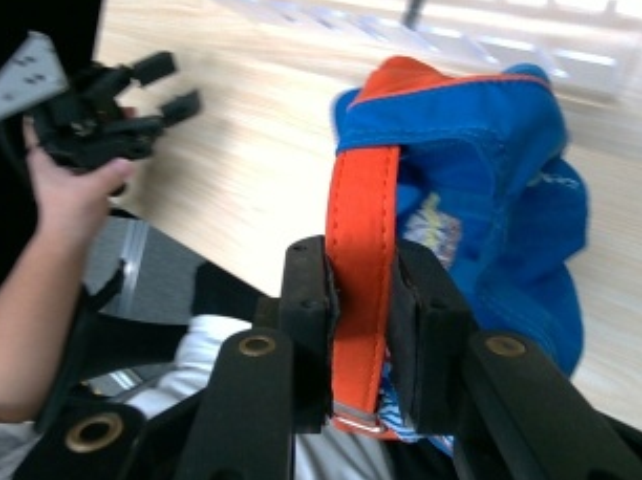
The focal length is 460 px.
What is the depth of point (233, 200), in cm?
43.3
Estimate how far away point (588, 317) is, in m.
0.27
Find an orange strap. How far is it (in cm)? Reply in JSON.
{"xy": [364, 175], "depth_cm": 11.0}
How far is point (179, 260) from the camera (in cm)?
141.7
